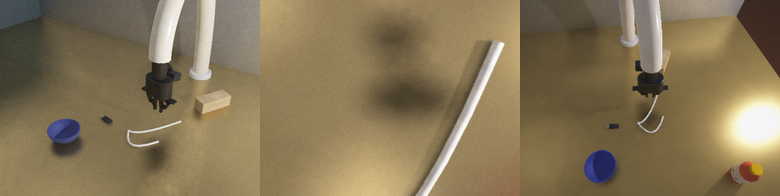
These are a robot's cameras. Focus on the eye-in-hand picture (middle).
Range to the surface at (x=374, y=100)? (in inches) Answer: 5.7in
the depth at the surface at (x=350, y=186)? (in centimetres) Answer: 16.1cm
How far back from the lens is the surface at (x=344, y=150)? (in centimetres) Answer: 15.3cm
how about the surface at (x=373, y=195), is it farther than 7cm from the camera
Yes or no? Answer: yes
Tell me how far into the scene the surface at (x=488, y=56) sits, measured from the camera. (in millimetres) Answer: 130mm
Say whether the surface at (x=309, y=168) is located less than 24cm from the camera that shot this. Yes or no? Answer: yes
